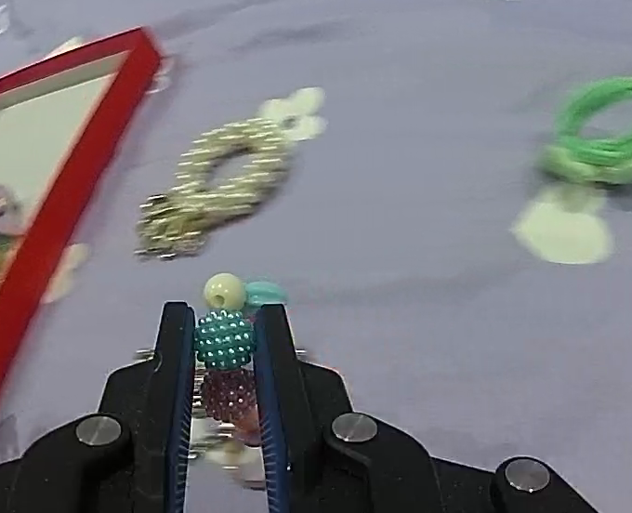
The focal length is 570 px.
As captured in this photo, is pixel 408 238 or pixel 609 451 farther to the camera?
pixel 408 238

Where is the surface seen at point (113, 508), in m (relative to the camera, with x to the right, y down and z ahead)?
(-0.025, 0.035, 0.068)

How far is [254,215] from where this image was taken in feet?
0.847

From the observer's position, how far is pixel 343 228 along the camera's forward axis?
0.236 meters

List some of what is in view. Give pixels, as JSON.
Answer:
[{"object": "colourful bead bracelet", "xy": [224, 342]}, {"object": "green hair tie", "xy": [611, 129]}]

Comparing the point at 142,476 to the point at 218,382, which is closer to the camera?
the point at 142,476

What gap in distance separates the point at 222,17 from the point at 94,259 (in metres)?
0.185

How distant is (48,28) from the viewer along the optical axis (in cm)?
46.3

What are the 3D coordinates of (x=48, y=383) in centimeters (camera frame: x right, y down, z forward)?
(-12.1, 6.3, 24.2)

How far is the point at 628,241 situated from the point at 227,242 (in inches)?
6.64

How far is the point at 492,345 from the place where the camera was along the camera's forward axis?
0.186 metres

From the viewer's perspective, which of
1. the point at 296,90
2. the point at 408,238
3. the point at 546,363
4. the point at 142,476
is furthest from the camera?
the point at 296,90

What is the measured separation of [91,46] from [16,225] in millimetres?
147

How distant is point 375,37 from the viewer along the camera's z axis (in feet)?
0.938

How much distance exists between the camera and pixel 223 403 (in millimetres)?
132

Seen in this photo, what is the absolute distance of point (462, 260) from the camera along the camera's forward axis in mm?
208

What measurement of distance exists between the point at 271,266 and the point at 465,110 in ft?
0.357

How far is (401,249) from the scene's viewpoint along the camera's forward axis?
22.1cm
